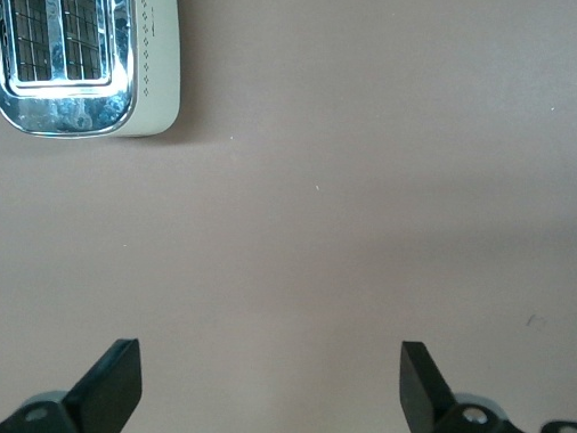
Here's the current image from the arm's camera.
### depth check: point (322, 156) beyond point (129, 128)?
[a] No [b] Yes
b

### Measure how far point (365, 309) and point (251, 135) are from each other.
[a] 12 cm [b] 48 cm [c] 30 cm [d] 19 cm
c

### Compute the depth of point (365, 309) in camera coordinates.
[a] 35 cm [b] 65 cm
b

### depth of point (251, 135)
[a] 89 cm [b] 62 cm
b

